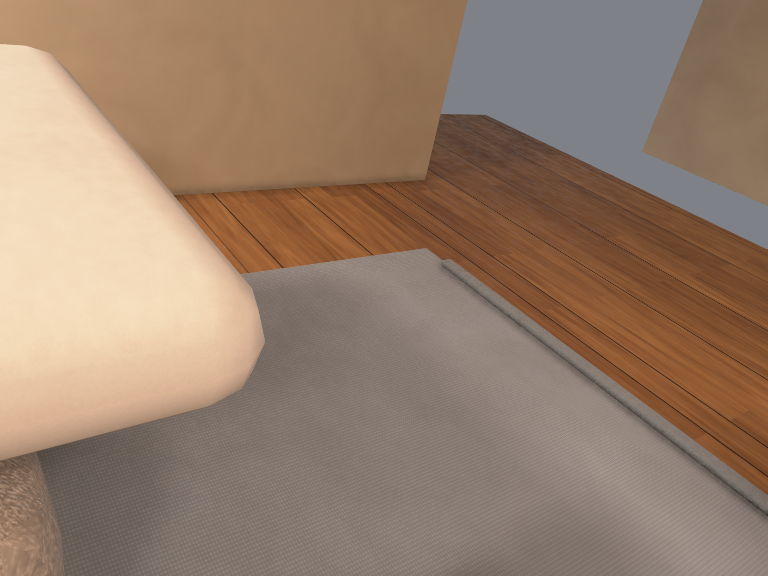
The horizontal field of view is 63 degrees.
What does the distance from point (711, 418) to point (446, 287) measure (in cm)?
87.3

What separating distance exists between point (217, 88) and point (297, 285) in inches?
33.36

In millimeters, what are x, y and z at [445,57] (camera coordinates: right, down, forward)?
(270, -1013, 2779)

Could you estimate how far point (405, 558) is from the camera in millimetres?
1168

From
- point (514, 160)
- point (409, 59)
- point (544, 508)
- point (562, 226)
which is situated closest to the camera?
point (544, 508)

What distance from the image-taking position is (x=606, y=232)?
294.4 cm

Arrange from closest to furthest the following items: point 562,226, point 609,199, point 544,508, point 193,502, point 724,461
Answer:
point 193,502 → point 544,508 → point 724,461 → point 562,226 → point 609,199

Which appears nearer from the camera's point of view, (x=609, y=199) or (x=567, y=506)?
(x=567, y=506)

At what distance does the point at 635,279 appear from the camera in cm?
253.7

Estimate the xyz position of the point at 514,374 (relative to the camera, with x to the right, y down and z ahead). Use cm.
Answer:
(36.2, 24.0, 175.3)

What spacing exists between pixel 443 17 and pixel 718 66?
2.333m

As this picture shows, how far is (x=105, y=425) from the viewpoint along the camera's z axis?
1.810 feet

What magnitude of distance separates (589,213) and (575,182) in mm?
475

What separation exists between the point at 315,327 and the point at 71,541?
0.836 meters

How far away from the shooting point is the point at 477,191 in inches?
121.80

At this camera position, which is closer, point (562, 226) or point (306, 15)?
point (306, 15)

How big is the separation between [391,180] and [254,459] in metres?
1.893

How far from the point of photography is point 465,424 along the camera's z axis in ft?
5.017

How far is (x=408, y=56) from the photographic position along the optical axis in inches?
104.96

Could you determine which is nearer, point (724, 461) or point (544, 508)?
point (544, 508)

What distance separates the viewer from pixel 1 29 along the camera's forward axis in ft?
5.977

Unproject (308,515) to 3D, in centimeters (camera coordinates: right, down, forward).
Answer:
(-14.4, 43.5, 120.9)

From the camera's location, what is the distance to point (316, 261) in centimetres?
214.9
